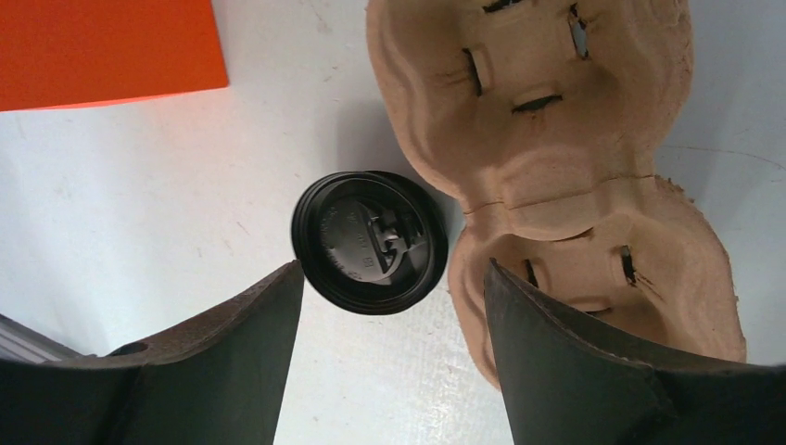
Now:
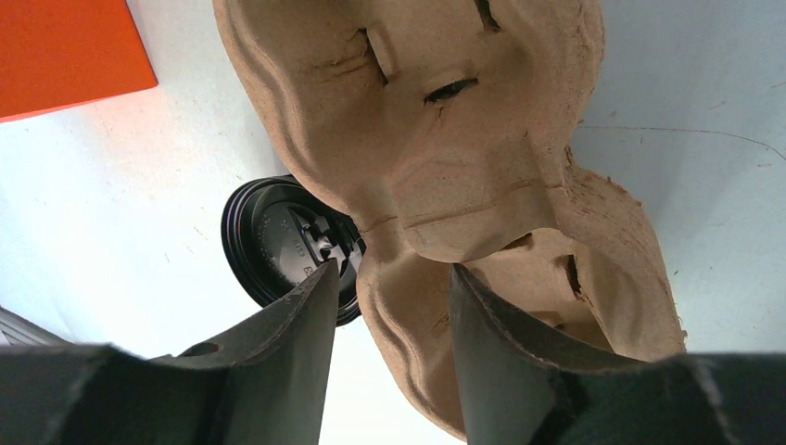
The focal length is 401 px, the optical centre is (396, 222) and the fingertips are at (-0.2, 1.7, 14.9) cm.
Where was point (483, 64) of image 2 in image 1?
[568, 84]
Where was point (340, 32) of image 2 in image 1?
[451, 50]
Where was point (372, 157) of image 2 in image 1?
[470, 153]
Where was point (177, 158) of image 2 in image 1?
[233, 154]
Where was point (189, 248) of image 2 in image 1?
[227, 244]
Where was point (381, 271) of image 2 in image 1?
[476, 249]
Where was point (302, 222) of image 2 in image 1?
[371, 214]
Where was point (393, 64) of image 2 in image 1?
[491, 79]
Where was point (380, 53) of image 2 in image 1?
[481, 69]
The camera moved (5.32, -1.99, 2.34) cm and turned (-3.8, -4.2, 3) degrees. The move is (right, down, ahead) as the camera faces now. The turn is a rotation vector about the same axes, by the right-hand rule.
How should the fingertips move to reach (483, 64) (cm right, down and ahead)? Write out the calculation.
Match in image 1: (568, 84)
Lens distortion: small
Corrected for the turn = (568, 84) rotated by (3.8, 4.2, -3) degrees = (600, 38)
Shift in x = 600 - 483 = 117 px
Pixels from centre = 600 - 396 = 204 px
Depth = (focal length × move right - pixels from centre × move ahead) / shift = (401 × 5.32 - 204 × 2.34) / 117 = (2133.32 - 477.36) / 117 = 1655.96 / 117 = 14.2 cm
Right of the camera = (x - centre x) × depth / focal length = (483 - 396) × 14.2 / 401 = 3.1 cm
Down from the camera = (y - centre y) × depth / focal length = (64 - 222) × 14.2 / 401 = -5.6 cm
Offset = (right, down, depth) - fingertips = (3.1, -5.6, 14.2) - (-0.2, 1.7, 14.9) = (3.3, -7.3, -0.7) cm
Between the fingers? no
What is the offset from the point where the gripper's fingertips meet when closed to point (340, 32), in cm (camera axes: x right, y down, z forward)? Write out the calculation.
Match in image 1: (451, 50)
Lens distortion: small
Corrected for the turn = (451, 50) rotated by (3.8, 4.2, -3) degrees = (473, 12)
Shift in x = 473 - 340 = 133 px
Pixels from centre = 473 - 396 = 77 px
Depth = (focal length × move right - pixels from centre × move ahead) / shift = (401 × 5.32 - 77 × 2.34) / 133 = (2133.32 - 180.18) / 133 = 1953.14 / 133 = 14.7 cm
Right of the camera = (x - centre x) × depth / focal length = (340 - 396) × 14.7 / 401 = -2.1 cm
Down from the camera = (y - centre y) × depth / focal length = (32 - 222) × 14.7 / 401 = -7.0 cm
Offset = (right, down, depth) - fingertips = (-2.1, -7.0, 14.7) - (-0.2, 1.7, 14.9) = (-1.9, -8.7, -0.2) cm
Between the fingers? no
